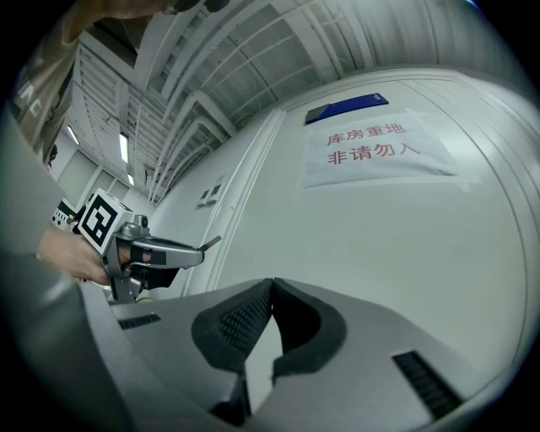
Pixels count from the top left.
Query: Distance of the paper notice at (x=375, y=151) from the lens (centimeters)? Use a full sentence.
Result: The paper notice at (x=375, y=151) appears at a camera distance of 19 cm.
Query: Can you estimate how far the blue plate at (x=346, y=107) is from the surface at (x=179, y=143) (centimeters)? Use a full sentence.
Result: The distance from the surface at (x=179, y=143) to the blue plate at (x=346, y=107) is 167 cm.
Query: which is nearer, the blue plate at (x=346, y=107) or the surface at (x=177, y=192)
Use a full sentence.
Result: Between the blue plate at (x=346, y=107) and the surface at (x=177, y=192), the lens is nearest to the blue plate at (x=346, y=107).
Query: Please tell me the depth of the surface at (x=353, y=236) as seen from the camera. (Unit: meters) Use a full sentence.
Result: Looking through the camera, the surface at (x=353, y=236) is about 0.16 m away.
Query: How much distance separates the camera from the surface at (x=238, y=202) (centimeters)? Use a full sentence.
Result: From where the picture was taken, the surface at (x=238, y=202) is about 36 cm away.
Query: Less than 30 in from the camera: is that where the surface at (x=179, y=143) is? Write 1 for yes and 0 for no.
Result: 0
